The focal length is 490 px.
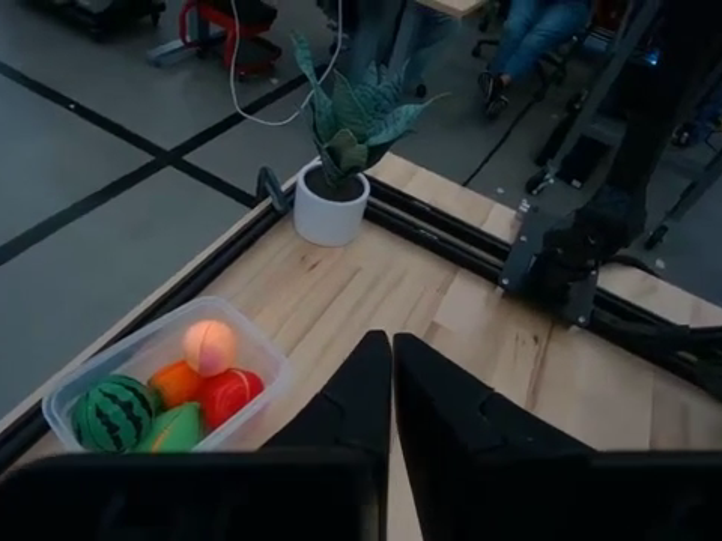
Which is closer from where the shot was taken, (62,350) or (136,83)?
(62,350)

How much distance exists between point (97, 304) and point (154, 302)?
3.859 feet

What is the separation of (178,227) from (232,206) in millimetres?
250

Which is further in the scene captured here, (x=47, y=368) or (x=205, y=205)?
(x=205, y=205)

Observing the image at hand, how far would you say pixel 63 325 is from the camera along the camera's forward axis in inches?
56.99

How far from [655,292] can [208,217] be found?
1.600 m

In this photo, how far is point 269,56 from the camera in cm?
287.7

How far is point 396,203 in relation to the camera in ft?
2.449

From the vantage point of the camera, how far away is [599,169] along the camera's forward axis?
101.53 inches

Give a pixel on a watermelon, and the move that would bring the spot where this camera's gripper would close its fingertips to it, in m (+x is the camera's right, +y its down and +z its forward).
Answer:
(115, 414), offset (-0.195, 0.090, 0.254)

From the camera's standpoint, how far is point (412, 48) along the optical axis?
7.675 ft

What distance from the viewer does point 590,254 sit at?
1.944 feet

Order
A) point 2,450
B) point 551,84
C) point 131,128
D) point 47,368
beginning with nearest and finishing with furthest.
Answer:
point 2,450, point 47,368, point 131,128, point 551,84

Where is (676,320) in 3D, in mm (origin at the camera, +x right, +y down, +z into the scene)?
(453, 73, 707)

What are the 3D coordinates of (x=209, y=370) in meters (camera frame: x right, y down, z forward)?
(-0.138, 0.091, 0.438)

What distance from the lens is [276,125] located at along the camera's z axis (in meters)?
2.519

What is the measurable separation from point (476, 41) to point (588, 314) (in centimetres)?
381.0

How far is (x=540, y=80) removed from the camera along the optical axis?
139.25 inches
